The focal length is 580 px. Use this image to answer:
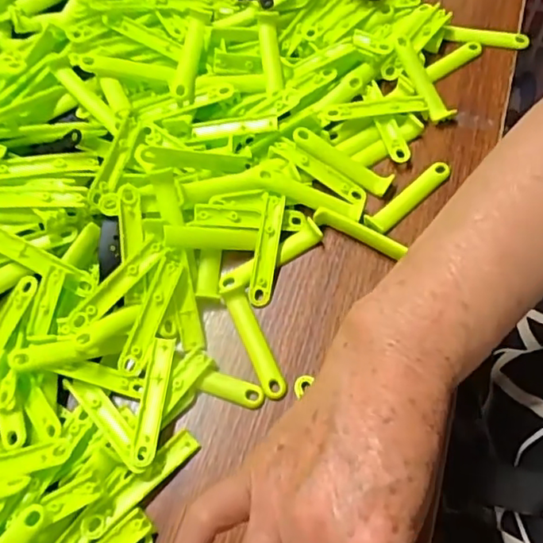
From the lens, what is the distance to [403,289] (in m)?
0.280

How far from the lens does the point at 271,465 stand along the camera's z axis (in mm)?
266

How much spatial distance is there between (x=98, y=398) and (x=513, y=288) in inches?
9.41

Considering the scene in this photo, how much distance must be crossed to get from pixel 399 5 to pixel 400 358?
32.5 centimetres

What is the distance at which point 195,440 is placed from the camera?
0.344 meters

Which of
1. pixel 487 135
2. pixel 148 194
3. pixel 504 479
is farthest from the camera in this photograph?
pixel 487 135

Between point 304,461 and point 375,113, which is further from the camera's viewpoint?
point 375,113

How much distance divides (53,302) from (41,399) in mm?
59

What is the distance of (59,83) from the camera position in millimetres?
410

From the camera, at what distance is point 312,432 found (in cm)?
26.7

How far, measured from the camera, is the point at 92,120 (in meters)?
0.407

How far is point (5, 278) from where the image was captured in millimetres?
354

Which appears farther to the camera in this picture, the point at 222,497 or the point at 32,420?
the point at 32,420

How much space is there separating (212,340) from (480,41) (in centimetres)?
31.5

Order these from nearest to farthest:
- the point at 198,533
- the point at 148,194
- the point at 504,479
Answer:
1. the point at 198,533
2. the point at 504,479
3. the point at 148,194

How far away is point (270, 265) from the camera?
38.1cm

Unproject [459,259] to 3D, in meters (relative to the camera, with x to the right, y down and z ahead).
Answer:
(0.089, -0.005, 0.276)

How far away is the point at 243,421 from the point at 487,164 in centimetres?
20.1

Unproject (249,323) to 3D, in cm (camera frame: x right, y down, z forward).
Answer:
(-1.4, 3.3, 37.1)

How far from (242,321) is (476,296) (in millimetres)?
154

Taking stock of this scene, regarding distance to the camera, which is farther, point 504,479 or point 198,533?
point 504,479

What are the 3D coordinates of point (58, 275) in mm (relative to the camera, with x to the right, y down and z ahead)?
(-131, 2, 357)

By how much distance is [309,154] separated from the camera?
40.9 cm
